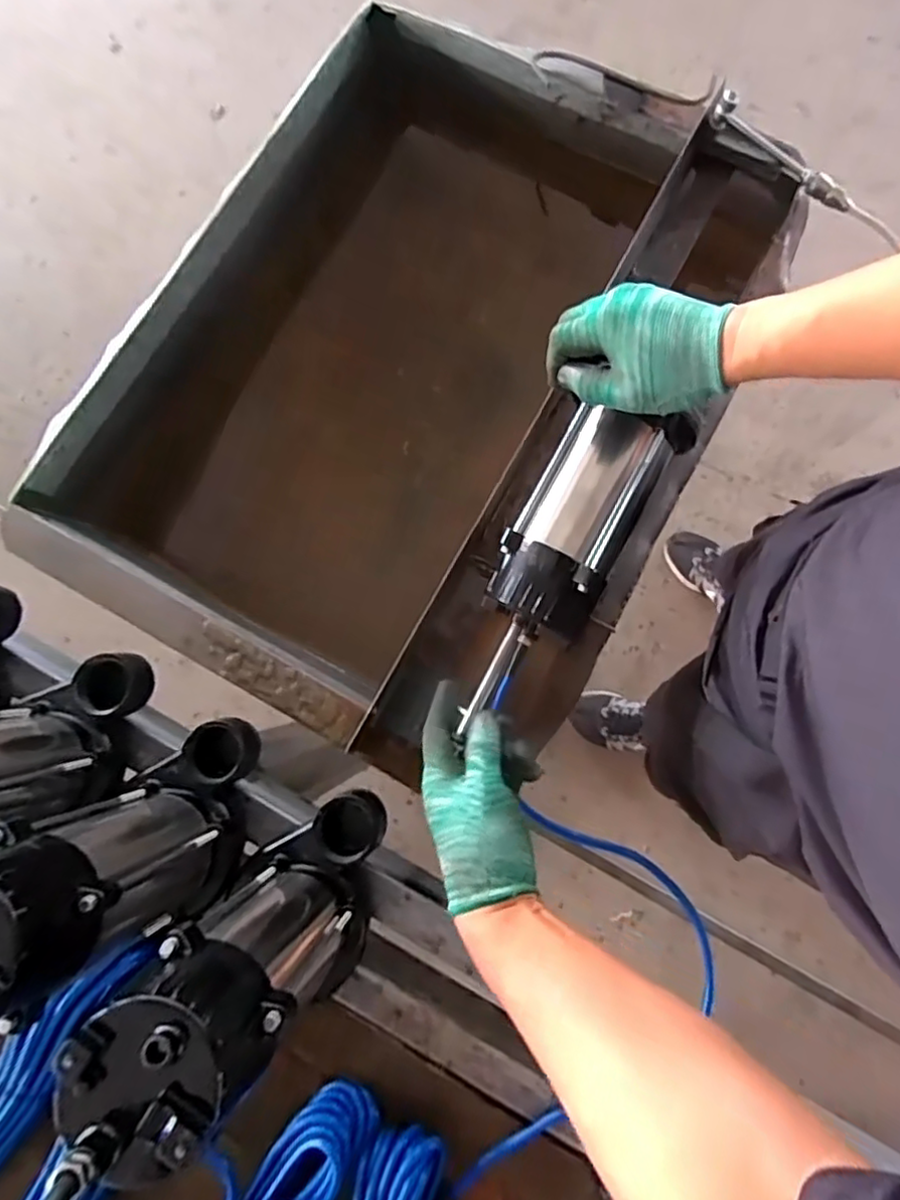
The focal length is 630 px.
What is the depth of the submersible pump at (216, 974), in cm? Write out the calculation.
Edges: (382, 841), (63, 1163)
True span: about 31.3 cm
Apparent span = sqrt((382 - 63)^2 + (1163 - 841)^2) = 453 px
Depth = focal length * true span / apparent span = 630 * 31.3 / 453 = 43.5 cm
